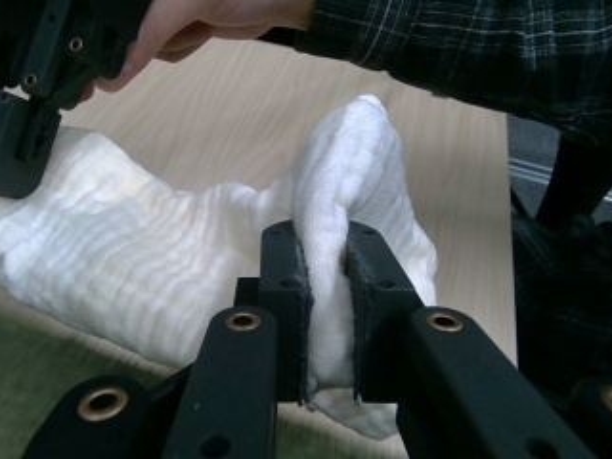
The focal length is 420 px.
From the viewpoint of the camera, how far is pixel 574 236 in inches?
17.88

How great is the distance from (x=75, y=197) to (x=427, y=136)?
40.9 cm

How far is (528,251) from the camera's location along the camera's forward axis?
1.581 ft

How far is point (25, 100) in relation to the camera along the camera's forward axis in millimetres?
146

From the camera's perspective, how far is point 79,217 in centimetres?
15.9

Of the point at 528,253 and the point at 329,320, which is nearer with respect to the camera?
the point at 329,320

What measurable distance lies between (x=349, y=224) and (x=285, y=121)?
0.393 m

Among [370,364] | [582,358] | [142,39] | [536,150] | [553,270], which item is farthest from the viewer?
[536,150]

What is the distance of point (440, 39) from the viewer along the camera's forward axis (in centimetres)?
22.7

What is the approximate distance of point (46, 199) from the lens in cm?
16.1

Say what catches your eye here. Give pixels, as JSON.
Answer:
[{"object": "cloth", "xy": [163, 259]}]

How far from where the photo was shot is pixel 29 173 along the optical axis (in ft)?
0.512

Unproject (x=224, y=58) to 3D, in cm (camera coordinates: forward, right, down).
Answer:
(55.2, -11.0, -23.0)

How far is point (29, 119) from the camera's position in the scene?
150 millimetres

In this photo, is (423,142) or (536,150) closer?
(423,142)

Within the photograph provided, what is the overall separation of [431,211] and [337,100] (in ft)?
0.637

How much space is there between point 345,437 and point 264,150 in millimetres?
287

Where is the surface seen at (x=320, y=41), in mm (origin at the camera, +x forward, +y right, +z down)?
(225, 8, -102)
